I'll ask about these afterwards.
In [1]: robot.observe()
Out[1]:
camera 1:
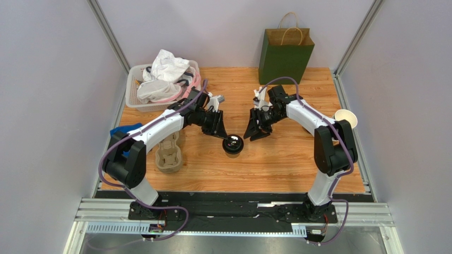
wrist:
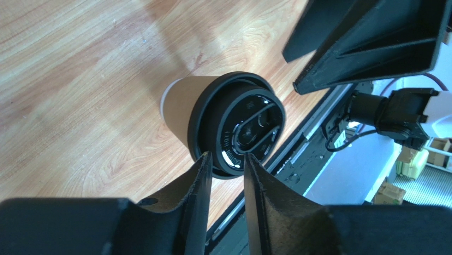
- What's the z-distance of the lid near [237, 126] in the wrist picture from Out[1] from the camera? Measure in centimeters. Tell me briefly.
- Its depth is about 16.4 cm.
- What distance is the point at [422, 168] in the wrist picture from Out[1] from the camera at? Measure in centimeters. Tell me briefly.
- 359.2 cm from the camera.
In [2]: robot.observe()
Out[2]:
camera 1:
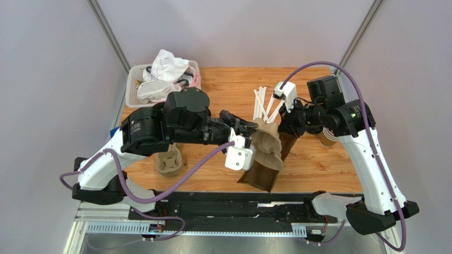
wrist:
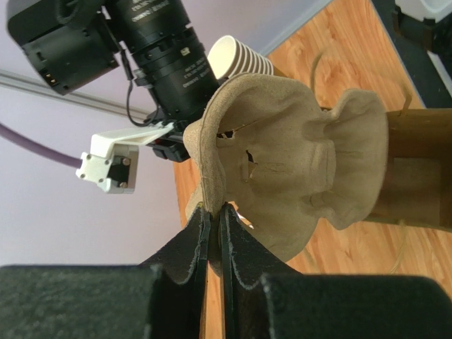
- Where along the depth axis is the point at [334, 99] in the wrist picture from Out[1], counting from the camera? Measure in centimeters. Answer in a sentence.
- The point at [334, 99] in the wrist picture from Out[1] sits about 45.1 cm away.
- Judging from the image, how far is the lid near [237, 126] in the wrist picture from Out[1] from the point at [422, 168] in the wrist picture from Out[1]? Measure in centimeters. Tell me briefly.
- Looks like 463.1 cm.
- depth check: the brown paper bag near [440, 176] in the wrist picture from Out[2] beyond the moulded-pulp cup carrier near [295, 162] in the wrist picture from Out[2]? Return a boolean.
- True
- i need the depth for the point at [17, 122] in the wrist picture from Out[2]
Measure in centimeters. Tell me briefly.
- 74.9 cm.
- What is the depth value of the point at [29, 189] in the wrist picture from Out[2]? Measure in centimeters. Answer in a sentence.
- The point at [29, 189] in the wrist picture from Out[2] sits about 71.0 cm away.
